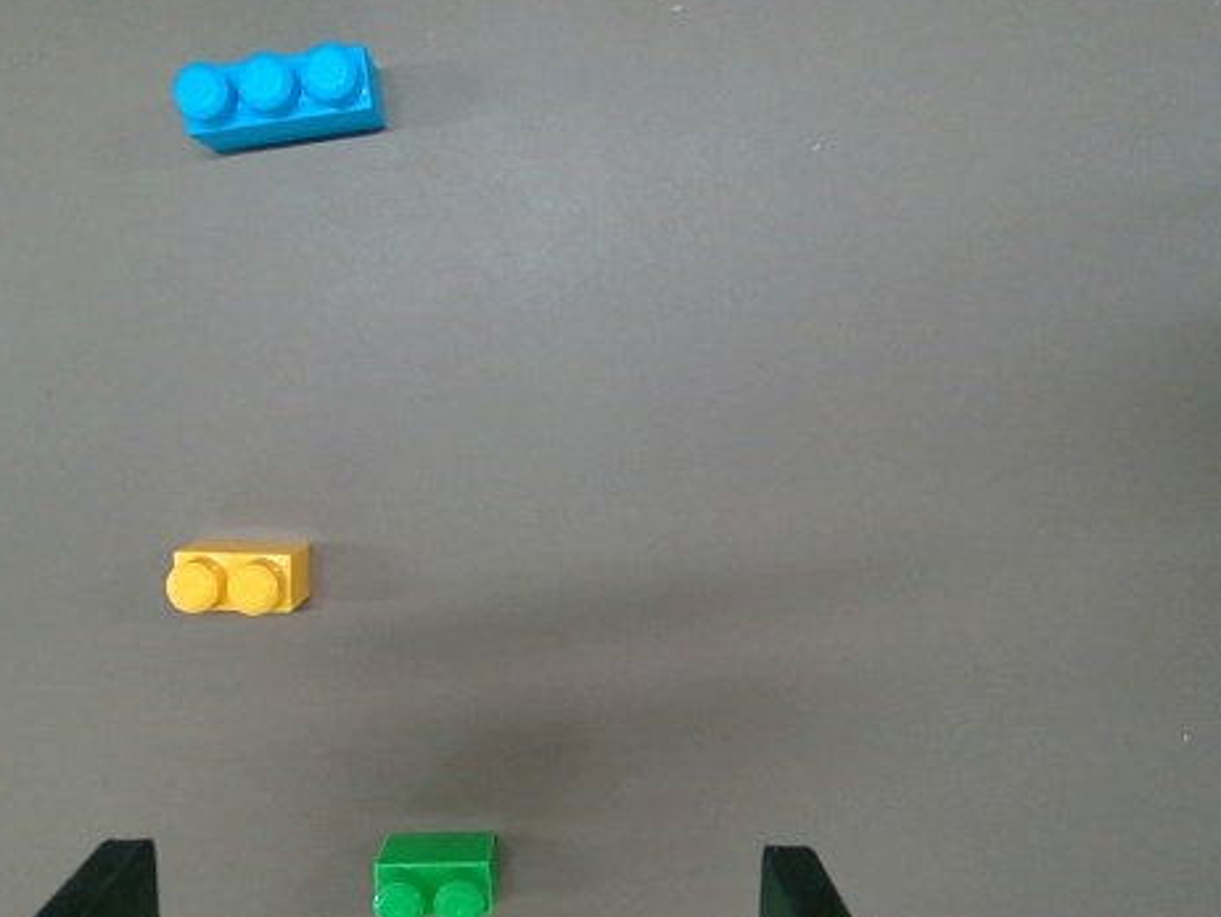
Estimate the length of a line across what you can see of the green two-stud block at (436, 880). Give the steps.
Actual span ≈ 6.5 cm
Opposite edges: (373, 880), (495, 880)
Apparent span = 495 - 373 = 122 px
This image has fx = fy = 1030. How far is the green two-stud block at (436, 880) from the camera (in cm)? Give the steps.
Distance from the camera = focal length × actual span / apparent span = 1030 × 6.5 / 122 = 54.9 cm
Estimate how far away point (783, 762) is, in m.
0.573
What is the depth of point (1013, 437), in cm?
54.7
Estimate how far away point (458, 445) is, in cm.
55.7
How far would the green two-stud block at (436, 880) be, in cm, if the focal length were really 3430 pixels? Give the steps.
Distance from the camera = focal length × actual span / apparent span = 3430 × 6.5 / 122 = 182.7 cm
